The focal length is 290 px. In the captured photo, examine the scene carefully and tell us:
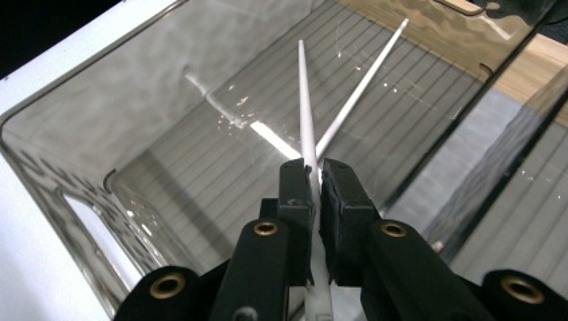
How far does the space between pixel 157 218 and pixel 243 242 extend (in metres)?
0.148

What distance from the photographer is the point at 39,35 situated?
279 mm

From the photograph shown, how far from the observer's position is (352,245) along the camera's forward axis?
0.074 metres

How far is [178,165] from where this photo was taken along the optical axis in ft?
0.670

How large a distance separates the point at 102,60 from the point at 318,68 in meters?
0.144

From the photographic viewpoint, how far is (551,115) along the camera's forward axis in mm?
193

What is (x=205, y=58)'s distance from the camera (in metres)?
0.202

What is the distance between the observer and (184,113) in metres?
0.218

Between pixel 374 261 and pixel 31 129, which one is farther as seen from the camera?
pixel 31 129

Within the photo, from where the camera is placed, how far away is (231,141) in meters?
0.208

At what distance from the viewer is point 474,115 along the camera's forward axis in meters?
0.198

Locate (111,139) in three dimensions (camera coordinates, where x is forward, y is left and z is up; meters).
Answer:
(0.187, 0.111, 0.013)

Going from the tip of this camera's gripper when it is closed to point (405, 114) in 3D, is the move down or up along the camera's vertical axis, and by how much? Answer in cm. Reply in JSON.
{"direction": "up", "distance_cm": 3.9}

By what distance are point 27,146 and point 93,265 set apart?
7.8 cm

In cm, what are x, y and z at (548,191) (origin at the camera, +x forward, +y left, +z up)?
(17.3, -15.8, -1.9)

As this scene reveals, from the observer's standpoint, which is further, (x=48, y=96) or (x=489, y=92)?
(x=489, y=92)

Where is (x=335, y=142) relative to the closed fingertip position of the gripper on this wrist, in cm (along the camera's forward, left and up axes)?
(8.8, -2.7, 1.9)

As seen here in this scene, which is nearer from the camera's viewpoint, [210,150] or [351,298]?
[351,298]

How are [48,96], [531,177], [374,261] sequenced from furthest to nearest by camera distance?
[531,177] > [48,96] > [374,261]

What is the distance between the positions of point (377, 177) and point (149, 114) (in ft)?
0.515

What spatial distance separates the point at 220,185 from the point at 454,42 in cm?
20.2

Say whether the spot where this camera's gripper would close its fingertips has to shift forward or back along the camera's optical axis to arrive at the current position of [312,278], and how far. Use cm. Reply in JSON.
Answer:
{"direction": "back", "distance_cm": 3.1}

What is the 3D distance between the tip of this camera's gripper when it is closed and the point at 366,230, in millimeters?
43

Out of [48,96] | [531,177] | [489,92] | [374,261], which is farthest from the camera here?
[489,92]

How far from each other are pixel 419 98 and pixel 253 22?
13.2cm

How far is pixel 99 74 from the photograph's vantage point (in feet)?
0.509

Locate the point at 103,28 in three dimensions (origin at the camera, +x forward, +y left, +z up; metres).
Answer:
(0.269, 0.168, 0.123)
